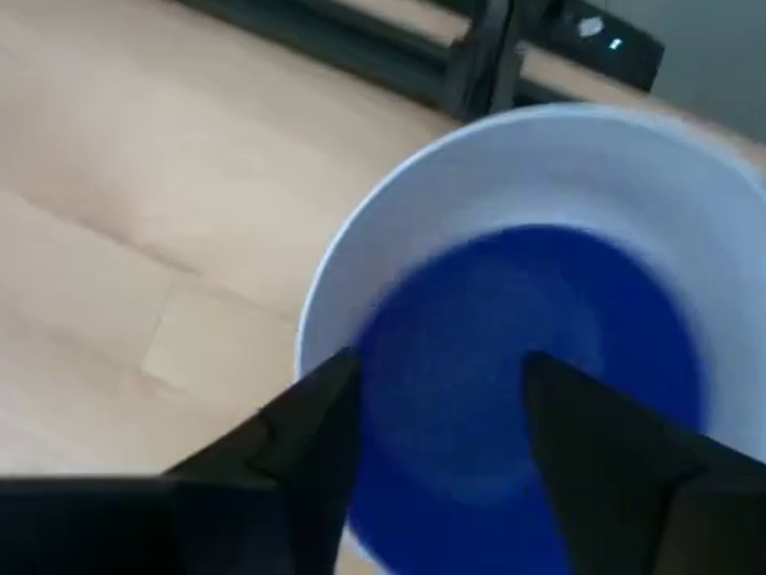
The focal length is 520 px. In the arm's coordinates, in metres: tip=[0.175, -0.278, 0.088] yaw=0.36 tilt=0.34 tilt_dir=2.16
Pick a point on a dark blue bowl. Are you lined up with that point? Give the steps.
Dark blue bowl: pixel (576, 296)
Going straight down, the gripper lands at: (446, 330)
Error right in the picture ≈ 0.048 m
Error up in the picture ≈ 0.013 m
Picture right, in the arm's axes = (cos(yaw), sin(yaw)) = (cos(0.36), sin(0.36)) = (0.936, 0.352)
Picture up, in the arm's axes = (-sin(yaw), cos(yaw)) = (-0.352, 0.936)
Move = error right × picture right + error up × picture up = 0.048 × (0.936, 0.352) + 0.013 × (-0.352, 0.936) = (0.040, 0.029) m
Target = tip + move = (0.175, -0.278) + (0.040, 0.029) = (0.215, -0.249) m
Distance to move = √(0.040² + 0.029²) = 0.049 m
Lined up (within 0.02 m)? 0.049 ≥ 0.02, so no
